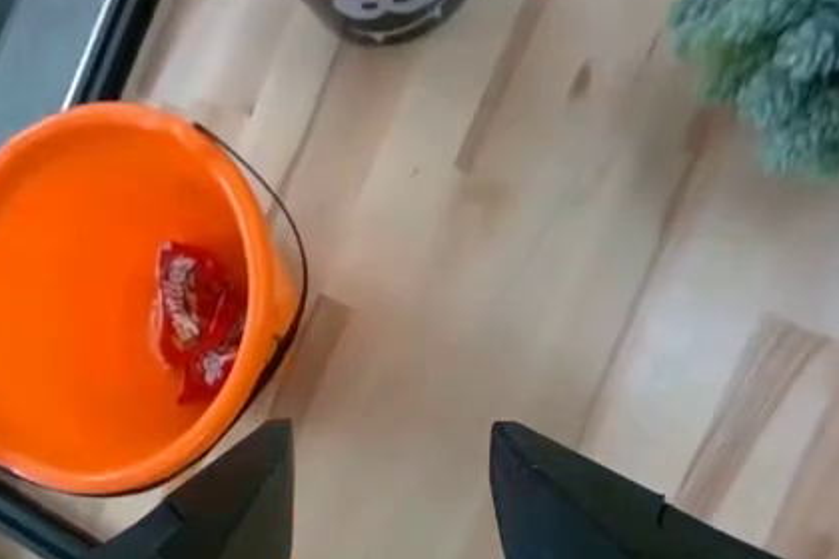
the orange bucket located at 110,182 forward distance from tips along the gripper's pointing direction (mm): 231
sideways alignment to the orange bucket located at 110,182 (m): 0.12 to the left
